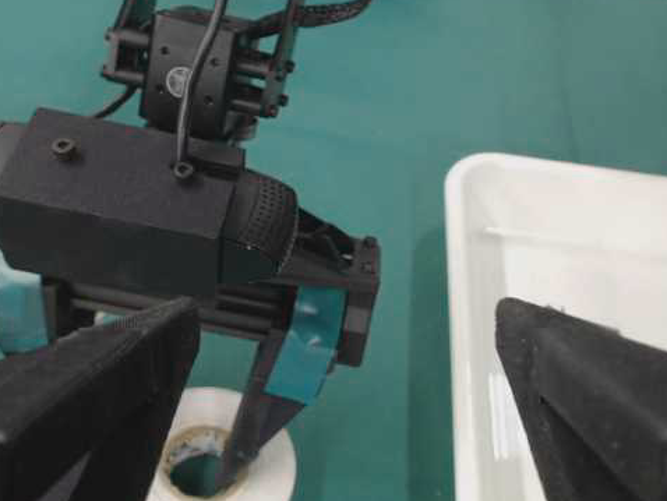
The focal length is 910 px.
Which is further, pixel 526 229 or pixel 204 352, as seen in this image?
pixel 526 229

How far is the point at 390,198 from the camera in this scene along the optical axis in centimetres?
51.3

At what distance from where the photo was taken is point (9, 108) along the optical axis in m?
0.524

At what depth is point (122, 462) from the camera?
0.418 ft

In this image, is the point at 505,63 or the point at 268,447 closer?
the point at 268,447

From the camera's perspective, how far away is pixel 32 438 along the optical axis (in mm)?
93

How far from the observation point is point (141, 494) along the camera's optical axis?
0.127m

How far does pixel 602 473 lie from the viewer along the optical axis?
122 mm

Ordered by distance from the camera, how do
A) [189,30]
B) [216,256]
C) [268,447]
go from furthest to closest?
[268,447]
[189,30]
[216,256]

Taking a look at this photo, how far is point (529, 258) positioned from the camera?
0.494 metres

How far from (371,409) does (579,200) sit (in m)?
0.172

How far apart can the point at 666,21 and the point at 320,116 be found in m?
0.315

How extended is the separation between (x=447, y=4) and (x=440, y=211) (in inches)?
8.72

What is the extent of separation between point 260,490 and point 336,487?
44mm

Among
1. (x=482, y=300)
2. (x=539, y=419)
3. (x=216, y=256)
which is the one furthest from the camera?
(x=482, y=300)

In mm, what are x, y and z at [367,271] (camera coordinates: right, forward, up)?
(11, 281, -6)

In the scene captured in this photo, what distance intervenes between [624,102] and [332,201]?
0.773 feet

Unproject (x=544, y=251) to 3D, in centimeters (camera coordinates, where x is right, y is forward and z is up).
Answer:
(11.7, 50.0, -0.1)

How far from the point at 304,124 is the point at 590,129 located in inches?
7.40

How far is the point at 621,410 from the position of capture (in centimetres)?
9.8

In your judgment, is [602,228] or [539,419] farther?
[602,228]

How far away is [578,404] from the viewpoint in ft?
0.374

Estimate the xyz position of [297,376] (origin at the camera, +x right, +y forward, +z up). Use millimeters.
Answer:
(-11, 285, -40)
